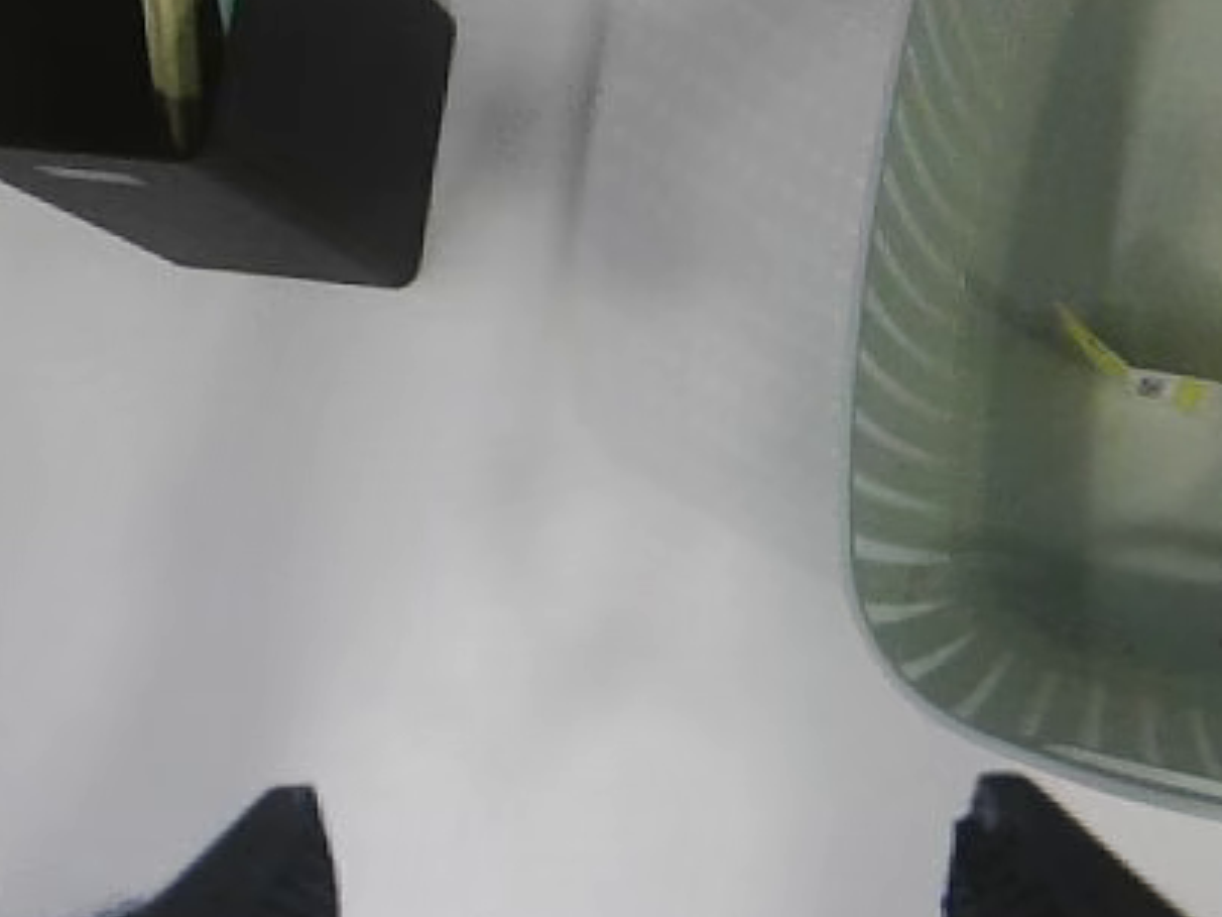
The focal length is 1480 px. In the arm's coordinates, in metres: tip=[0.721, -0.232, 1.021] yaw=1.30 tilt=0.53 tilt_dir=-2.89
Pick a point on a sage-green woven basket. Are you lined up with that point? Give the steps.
Sage-green woven basket: at (1002, 691)
Going straight down, the gripper lands at: (894, 646)
Error right in the picture ≈ 0.025 m
Error up in the picture ≈ -0.005 m
Picture right, in the arm's axes = (cos(yaw), sin(yaw)) = (cos(1.30), sin(1.30)) = (0.267, 0.964)
Picture up, in the arm's axes = (-sin(yaw), cos(yaw)) = (-0.964, 0.267)
Move = error right · picture right + error up · picture up = 0.025 · (0.267, 0.964) + (-0.005) · (-0.964, 0.267) = (0.011, 0.023) m
New position = tip + move = (0.721, -0.232) + (0.011, 0.023) = (0.732, -0.209) m
Length of the move = √(0.011² + 0.023²) = 0.025 m
Lined up (within 0.02 m)? 0.025 ≥ 0.02, so no
